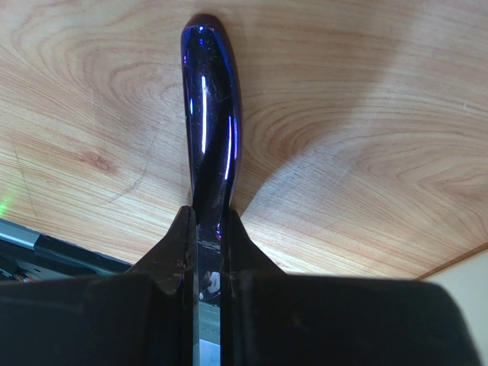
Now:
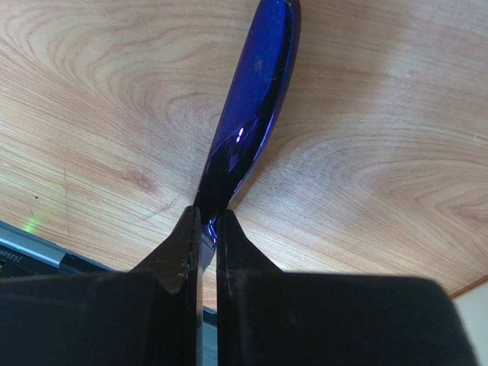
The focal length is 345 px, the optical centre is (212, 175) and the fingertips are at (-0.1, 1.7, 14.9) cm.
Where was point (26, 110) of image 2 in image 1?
out of view
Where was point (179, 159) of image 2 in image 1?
[134, 138]
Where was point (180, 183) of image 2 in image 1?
[140, 163]
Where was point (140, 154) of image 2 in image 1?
[92, 133]
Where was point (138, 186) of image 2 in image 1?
[96, 167]
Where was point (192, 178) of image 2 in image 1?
[152, 158]
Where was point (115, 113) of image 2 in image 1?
[55, 89]
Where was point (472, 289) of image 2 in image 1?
[456, 263]
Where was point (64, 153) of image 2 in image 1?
[10, 134]
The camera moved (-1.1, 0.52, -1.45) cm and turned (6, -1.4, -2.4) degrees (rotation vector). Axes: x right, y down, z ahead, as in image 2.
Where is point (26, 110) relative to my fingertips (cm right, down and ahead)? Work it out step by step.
Match in image 1: out of view, so can't triangulate
Depth ≈ 14.6 cm
Right of the camera = (x - centre x) · depth / focal length = (26 - 212) · 14.6 / 345 = -7.9 cm
Down from the camera = (y - centre y) · depth / focal length = (110 - 175) · 14.6 / 345 = -2.8 cm
From the fingertips = (right, down, depth) - fingertips = (-7.9, -2.8, 14.6) - (-0.1, 1.7, 14.9) = (-7.8, -4.5, -0.3) cm
Between the fingers? no
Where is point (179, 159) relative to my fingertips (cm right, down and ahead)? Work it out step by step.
Match in image 1: (134, 138)
Lens distortion: small
Without the rotation = (134, 138) rotated by (-6, 1.4, 2.4) degrees = (144, 171)
Disparity in x = 144 - 179 = -35 px
Pixels from centre = 144 - 212 = -68 px
Depth = (focal length · move right - pixels from centre · move ahead) / disparity = (345 · (-1.1) - (-68) · (-1.45)) / (-35) = (-379.5 - 98.6) / (-35) = -478.1 / (-35) = 13.7 cm
Right of the camera = (x - centre x) · depth / focal length = (179 - 212) · 13.7 / 345 = -1.3 cm
Down from the camera = (y - centre y) · depth / focal length = (159 - 175) · 13.7 / 345 = -0.6 cm
From the fingertips = (right, down, depth) - fingertips = (-1.3, -0.6, 13.7) - (-0.1, 1.7, 14.9) = (-1.2, -2.3, -1.2) cm
Between the fingers? no
